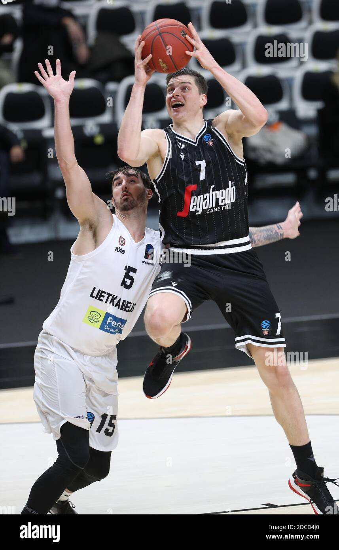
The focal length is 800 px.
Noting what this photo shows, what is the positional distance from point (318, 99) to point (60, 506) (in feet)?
33.3

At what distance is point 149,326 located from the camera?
373 cm

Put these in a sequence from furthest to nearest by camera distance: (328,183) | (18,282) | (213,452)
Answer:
(328,183)
(18,282)
(213,452)

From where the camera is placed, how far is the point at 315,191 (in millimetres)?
12188

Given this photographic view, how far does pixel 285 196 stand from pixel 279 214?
36 cm

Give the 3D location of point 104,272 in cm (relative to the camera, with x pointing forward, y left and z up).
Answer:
(362, 30, 1)

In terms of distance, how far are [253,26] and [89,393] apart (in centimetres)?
1067

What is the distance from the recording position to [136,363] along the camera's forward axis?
6637 mm

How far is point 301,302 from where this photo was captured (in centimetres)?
835

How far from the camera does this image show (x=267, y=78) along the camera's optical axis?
40.5 ft

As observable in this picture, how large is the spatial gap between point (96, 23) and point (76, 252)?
29.9 feet

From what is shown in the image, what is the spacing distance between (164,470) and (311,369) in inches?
93.3

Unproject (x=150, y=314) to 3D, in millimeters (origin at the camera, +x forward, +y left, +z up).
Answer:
(3715, 88, -185)

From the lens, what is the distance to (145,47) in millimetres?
3682

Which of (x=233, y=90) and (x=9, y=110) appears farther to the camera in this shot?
(x=9, y=110)

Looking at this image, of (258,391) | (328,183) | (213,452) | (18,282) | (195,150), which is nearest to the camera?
(195,150)

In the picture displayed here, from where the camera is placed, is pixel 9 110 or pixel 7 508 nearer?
pixel 7 508

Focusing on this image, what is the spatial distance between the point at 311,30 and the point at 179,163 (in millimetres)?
10254

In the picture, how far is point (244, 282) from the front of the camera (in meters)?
3.85

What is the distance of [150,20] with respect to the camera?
12.4 m

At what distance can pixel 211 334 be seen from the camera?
24.3 feet

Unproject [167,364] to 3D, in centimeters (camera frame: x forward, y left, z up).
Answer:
(412, 1, -46)

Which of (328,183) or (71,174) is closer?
(71,174)
